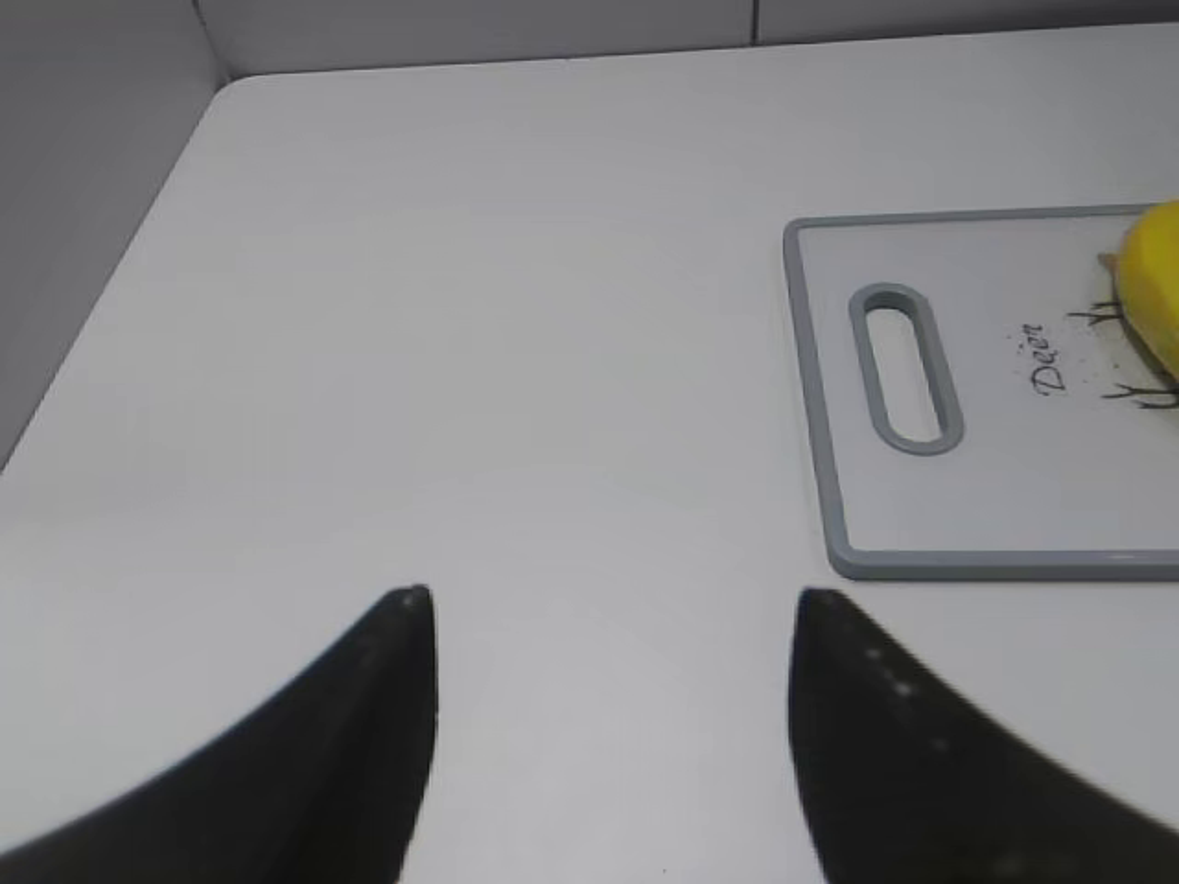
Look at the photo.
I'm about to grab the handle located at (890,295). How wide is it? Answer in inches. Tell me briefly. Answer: Edge to edge, the handle located at (890,295) spans 1.6in.
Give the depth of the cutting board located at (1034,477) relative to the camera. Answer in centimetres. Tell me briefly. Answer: The distance between the lens and the cutting board located at (1034,477) is 38.9cm.
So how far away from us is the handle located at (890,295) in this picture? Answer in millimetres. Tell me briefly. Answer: From the viewpoint of this photo, the handle located at (890,295) is 467mm away.
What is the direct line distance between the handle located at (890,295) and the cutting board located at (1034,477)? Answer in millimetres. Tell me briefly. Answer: Between the handle located at (890,295) and the cutting board located at (1034,477), the distance is 123mm.
